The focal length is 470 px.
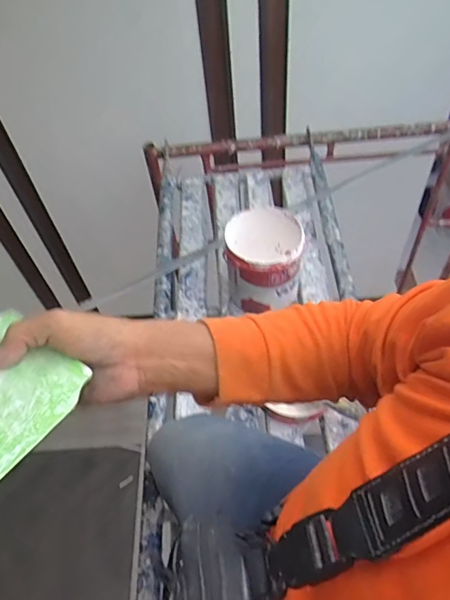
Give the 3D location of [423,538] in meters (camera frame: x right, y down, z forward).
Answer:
(0.094, 0.113, 0.222)

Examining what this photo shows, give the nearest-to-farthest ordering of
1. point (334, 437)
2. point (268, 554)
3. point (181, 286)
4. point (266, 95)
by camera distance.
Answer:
point (268, 554) → point (334, 437) → point (181, 286) → point (266, 95)

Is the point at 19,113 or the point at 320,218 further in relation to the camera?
the point at 19,113

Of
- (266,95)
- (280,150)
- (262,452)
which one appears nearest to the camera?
(262,452)

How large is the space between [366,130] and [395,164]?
186 mm

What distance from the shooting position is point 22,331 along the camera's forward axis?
0.357m

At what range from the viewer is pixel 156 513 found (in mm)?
888

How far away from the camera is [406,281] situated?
253.5 cm

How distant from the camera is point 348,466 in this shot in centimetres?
30.4

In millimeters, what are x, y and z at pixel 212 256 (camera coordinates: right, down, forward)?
(-35, -122, 1318)

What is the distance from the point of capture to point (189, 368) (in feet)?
1.305

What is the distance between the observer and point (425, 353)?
29.3 cm

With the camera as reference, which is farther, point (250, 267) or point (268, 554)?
point (250, 267)

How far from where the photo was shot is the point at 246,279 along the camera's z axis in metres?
1.052

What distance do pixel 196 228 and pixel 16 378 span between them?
41.30 inches

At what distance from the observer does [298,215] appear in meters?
1.352

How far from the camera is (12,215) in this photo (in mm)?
2272

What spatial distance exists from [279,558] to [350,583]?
4.1cm

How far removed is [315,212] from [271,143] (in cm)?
37.4

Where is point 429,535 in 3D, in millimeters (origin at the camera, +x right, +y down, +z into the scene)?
(96, 111, 220)

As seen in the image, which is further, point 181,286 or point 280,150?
point 280,150

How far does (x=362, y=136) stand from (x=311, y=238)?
50.7 centimetres

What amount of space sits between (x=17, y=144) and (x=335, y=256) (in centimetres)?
136.2
